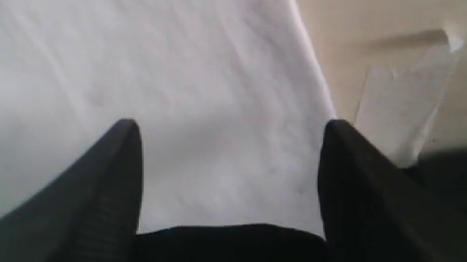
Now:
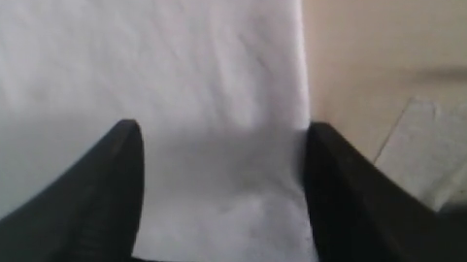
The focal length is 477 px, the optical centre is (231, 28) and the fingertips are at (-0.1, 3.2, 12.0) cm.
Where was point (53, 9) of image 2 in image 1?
[97, 24]
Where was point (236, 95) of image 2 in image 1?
[254, 71]
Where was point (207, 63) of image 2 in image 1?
[224, 48]
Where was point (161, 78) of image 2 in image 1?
[187, 67]
